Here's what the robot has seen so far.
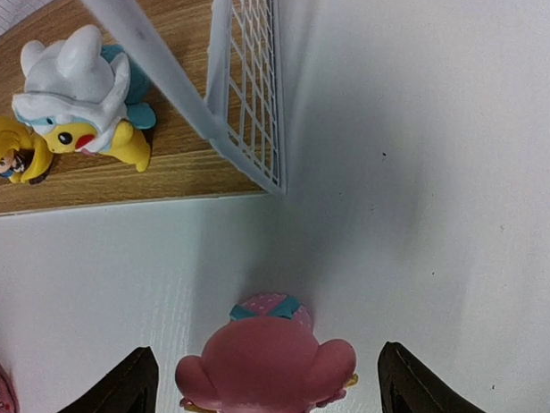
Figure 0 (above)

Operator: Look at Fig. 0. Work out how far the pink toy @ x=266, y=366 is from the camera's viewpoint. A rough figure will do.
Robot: 8 cm.
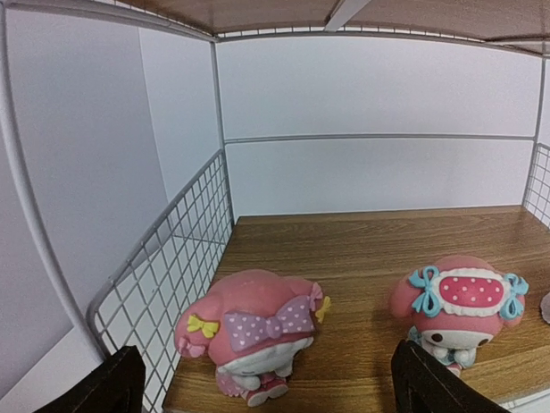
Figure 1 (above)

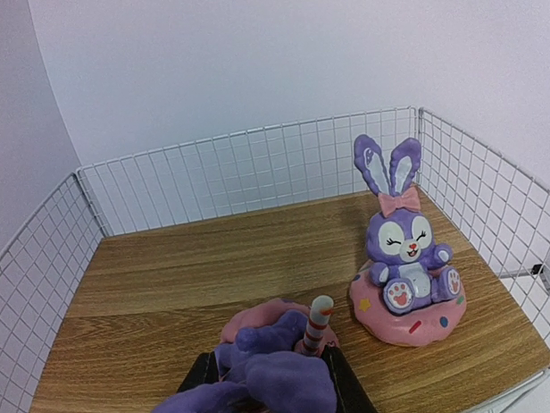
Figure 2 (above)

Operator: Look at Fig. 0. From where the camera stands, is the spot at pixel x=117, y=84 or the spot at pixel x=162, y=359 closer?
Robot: The spot at pixel x=117, y=84.
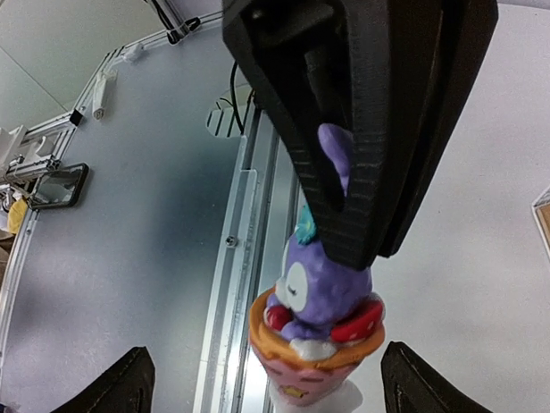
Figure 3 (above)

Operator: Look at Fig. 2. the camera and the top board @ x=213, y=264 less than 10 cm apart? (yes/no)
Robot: No.
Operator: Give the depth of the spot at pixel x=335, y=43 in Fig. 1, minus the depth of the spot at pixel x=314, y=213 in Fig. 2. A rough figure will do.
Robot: 24 cm.
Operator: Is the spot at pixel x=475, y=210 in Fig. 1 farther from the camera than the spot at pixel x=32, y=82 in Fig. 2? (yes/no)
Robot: No.
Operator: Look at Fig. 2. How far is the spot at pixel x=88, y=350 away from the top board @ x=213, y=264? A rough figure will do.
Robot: 10 cm.
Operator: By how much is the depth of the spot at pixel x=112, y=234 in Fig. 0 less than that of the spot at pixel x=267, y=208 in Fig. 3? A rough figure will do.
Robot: 17 cm.
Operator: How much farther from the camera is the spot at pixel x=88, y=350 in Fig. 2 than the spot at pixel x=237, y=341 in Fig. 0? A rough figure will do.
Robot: 6 cm.
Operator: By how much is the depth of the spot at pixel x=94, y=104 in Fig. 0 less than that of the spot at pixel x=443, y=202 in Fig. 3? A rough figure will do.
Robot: 18 cm.
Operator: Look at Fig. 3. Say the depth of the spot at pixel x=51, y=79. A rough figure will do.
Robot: 114 cm.
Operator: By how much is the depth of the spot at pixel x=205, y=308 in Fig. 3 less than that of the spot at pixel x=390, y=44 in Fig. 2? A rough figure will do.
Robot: 13 cm.
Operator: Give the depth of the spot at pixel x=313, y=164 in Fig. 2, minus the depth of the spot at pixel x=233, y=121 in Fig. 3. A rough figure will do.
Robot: 18 cm.
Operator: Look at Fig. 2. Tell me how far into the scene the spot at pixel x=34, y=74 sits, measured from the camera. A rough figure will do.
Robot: 48 cm.
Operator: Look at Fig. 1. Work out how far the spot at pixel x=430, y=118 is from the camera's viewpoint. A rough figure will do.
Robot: 48 cm.
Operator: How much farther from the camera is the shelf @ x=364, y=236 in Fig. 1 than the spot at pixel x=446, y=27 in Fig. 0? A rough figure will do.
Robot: 10 cm.
